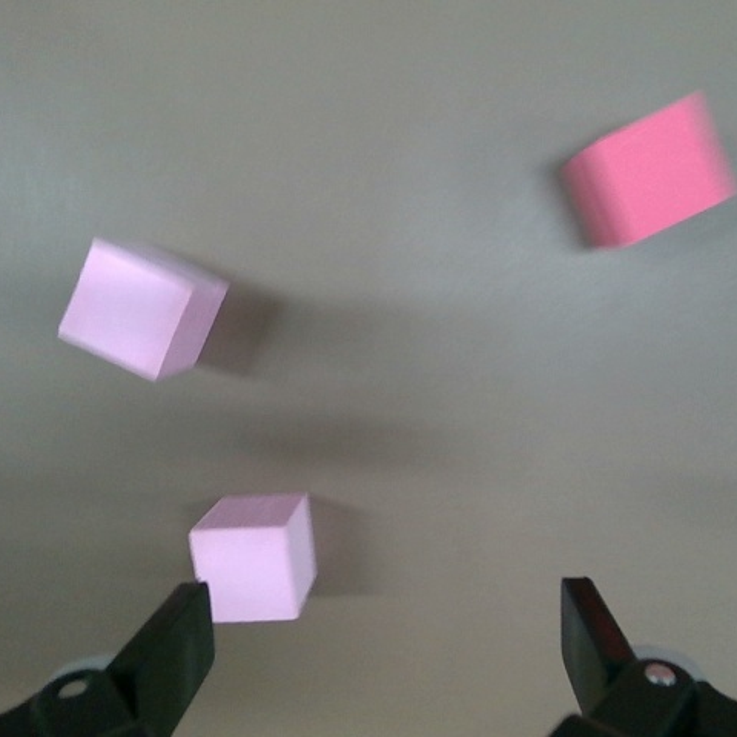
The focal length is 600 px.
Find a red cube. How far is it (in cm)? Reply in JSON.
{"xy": [648, 169], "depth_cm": 32.4}
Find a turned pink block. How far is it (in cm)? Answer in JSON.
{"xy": [140, 307], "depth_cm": 35.0}
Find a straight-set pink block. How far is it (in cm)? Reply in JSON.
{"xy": [254, 556], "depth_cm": 36.0}
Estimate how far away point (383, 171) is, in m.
0.385
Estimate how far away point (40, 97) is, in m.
0.382
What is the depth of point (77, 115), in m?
0.384
